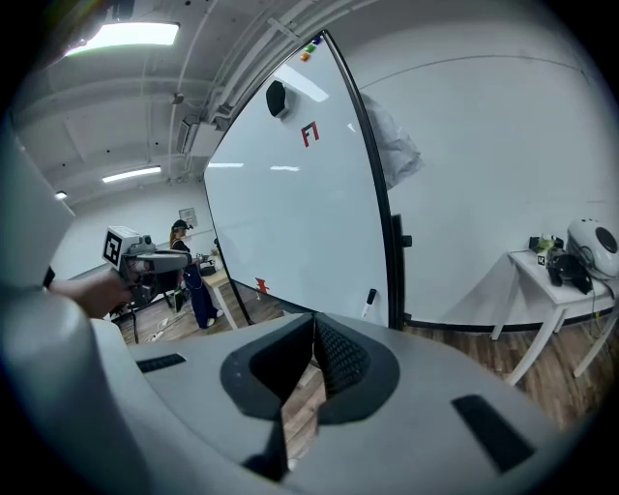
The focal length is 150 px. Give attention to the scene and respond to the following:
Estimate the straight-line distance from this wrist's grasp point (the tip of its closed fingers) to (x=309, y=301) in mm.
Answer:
457

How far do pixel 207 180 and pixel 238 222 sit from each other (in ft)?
1.914

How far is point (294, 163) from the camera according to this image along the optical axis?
39.1 centimetres

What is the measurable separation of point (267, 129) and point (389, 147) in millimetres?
402

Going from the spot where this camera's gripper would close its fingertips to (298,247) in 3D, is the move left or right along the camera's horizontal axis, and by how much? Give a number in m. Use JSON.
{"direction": "left", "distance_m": 0.037}

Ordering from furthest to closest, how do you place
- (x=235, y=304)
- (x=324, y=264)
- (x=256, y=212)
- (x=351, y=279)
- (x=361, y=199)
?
(x=235, y=304) → (x=256, y=212) → (x=324, y=264) → (x=351, y=279) → (x=361, y=199)

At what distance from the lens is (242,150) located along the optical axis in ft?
1.755

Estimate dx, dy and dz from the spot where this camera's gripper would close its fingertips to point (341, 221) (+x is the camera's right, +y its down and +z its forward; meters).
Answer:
(0.082, -0.111, 0.250)

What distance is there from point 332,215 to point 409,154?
226 millimetres

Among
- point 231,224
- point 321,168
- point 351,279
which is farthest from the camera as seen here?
point 231,224

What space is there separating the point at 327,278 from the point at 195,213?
5002mm

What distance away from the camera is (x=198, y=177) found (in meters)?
3.734

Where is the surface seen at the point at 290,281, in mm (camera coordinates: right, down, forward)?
(-84, 148, 570)

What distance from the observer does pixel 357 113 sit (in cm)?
24.4

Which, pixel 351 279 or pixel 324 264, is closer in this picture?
pixel 351 279

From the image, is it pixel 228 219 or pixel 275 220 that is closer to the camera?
pixel 275 220

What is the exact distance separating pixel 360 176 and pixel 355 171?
0.054 feet

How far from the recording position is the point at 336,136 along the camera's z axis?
0.965 ft

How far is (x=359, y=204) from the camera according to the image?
31.5 cm

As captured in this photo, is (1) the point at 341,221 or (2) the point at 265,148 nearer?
(1) the point at 341,221

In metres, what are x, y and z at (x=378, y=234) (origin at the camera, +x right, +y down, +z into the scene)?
(0.149, -0.023, 0.307)

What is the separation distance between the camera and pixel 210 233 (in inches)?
158.57

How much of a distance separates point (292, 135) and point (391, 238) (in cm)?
38.4

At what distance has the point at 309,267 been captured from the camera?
0.479 metres

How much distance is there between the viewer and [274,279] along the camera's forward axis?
652 millimetres

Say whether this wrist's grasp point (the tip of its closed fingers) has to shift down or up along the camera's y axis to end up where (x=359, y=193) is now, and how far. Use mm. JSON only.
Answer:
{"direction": "up", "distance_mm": 167}

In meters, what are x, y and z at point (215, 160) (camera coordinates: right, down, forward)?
(-0.611, -0.534, 0.752)
